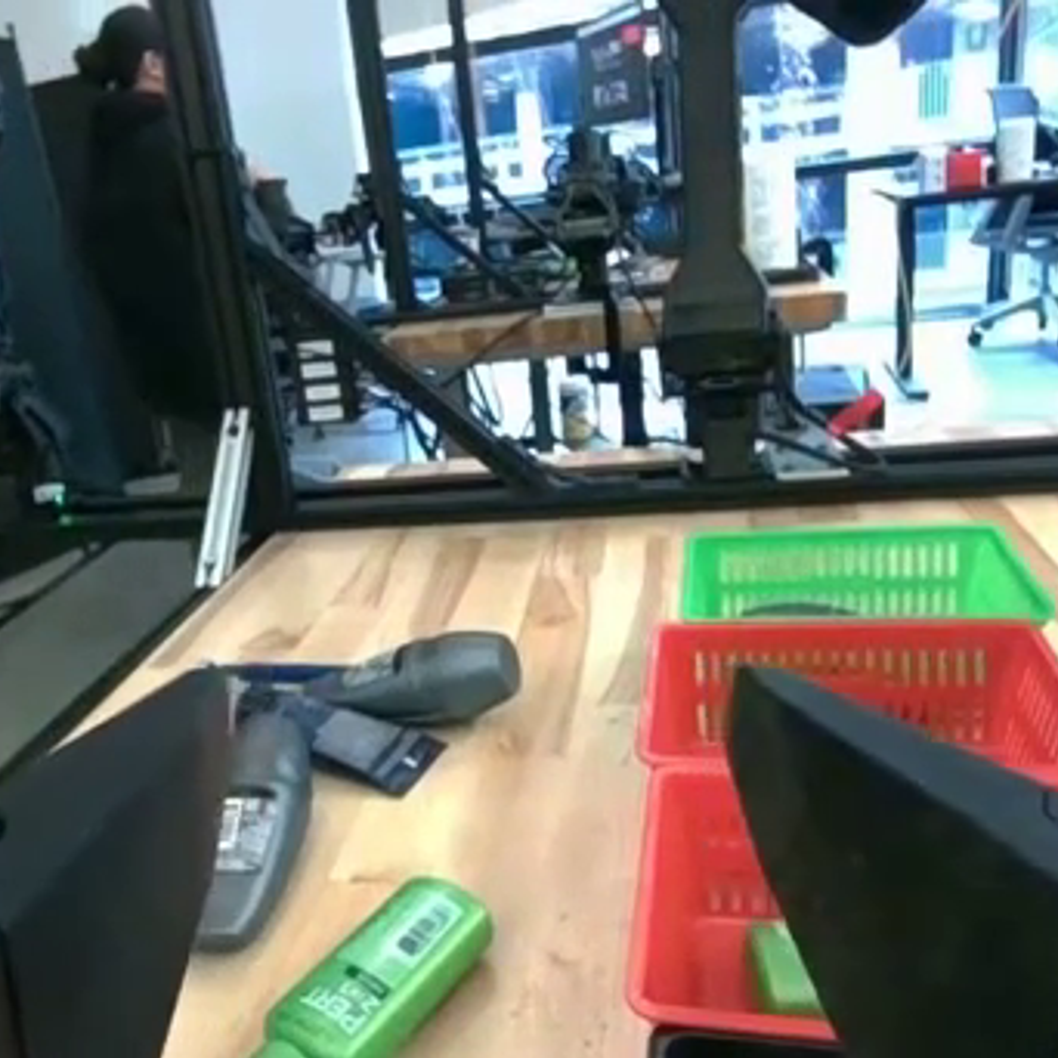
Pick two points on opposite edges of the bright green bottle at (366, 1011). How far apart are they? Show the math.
Real span ≈ 3.4 cm
Edges: (322, 967), (400, 1045)
Apparent span = √((400 - 322)² + (1045 - 967)²) = 110 px
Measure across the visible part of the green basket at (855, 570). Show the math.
Real span ≈ 15.9 cm
Edges: (685, 570), (1031, 574)
Apparent span = √((1031 - 685)² + (574 - 570)²) = 346 px
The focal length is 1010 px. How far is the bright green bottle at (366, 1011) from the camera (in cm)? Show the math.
Depth = focal length · real span / apparent span = 1010 · 3.4 / 110 = 31.2 cm
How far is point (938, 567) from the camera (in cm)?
51.4
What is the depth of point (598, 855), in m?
0.398
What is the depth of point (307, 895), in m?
0.400
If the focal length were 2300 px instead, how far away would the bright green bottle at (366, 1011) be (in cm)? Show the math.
Depth = focal length · real span / apparent span = 2300 · 3.4 / 110 = 71.1 cm
